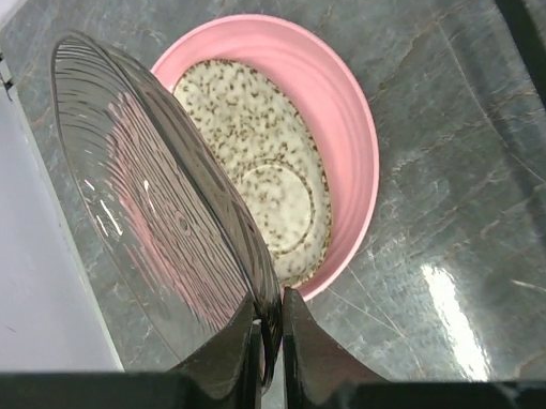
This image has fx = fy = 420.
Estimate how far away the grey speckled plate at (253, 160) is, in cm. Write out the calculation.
True span ≈ 15.9 cm
Edge pixels: (211, 59), (324, 258)
Span in pixels = √((324 − 211)² + (258 − 59)²) = 229 px
Distance = focal length × true span ÷ span in pixels = 420 × 15.9 ÷ 229 = 29.2 cm
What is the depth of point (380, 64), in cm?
25.9
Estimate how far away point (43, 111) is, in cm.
40.0
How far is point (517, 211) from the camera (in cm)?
23.9
